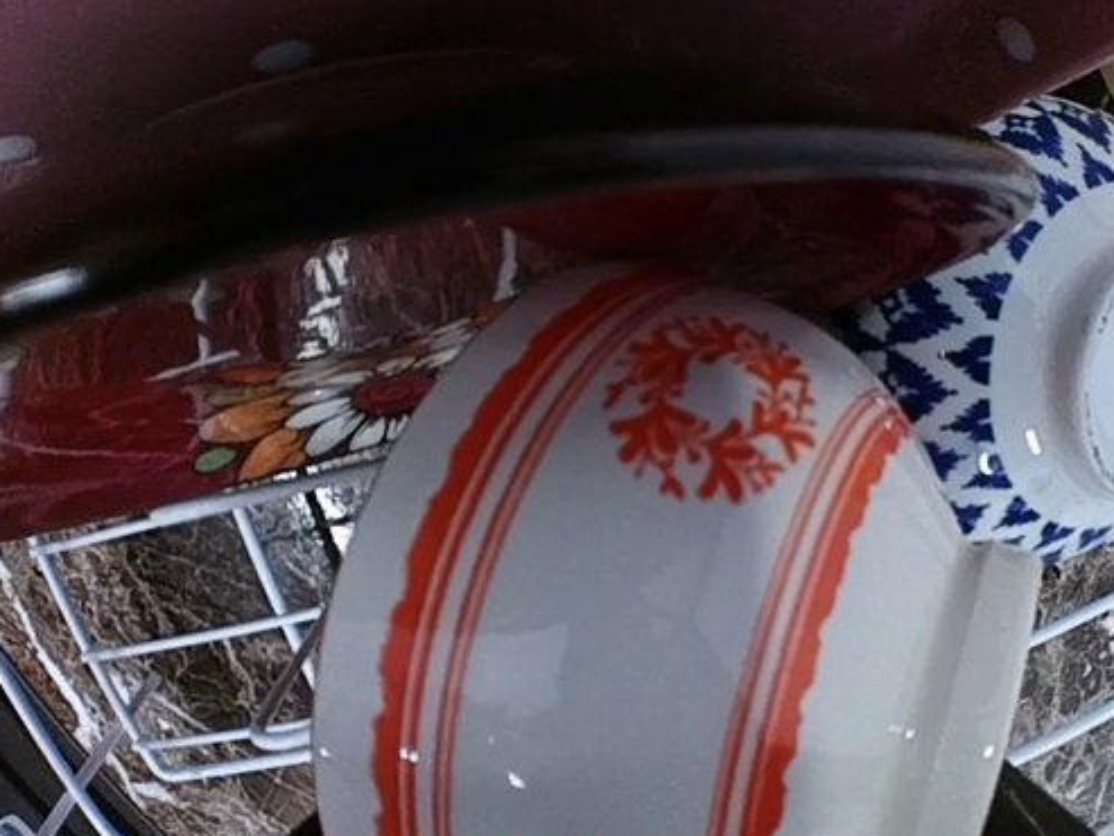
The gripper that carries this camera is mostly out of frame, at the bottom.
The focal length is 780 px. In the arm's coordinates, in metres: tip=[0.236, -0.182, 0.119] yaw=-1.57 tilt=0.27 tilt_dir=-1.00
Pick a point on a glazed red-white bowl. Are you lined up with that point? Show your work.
Glazed red-white bowl: at (676, 651)
Going straight down, the gripper lands at: (580, 506)
Gap right in the image ~ -0.006 m (measured parallel to the ground, though from here the point appears right of the landing spot)
Gap up in the image ~ 0.041 m (measured parallel to the ground, though from here the point appears below the landing spot)
Image right, in the arm's axes = (cos(yaw), sin(yaw)) = (cos(-1.57), sin(-1.57)) = (0.001, -1.000)
Image up, in the arm's axes = (-sin(yaw), cos(yaw)) = (1.000, 0.001)
Move = gap right * image right + gap up * image up = -0.006 * (0.001, -1.000) + 0.041 * (1.000, 0.001) = (0.041, 0.006) m
Goal = tip + move = (0.236, -0.182) + (0.041, 0.006) = (0.277, -0.176) m
Length of the move = sqrt(0.041**2 + 0.006**2) = 0.041 m
Lined up (within 0.02 m)? 0.041 >= 0.02, so no
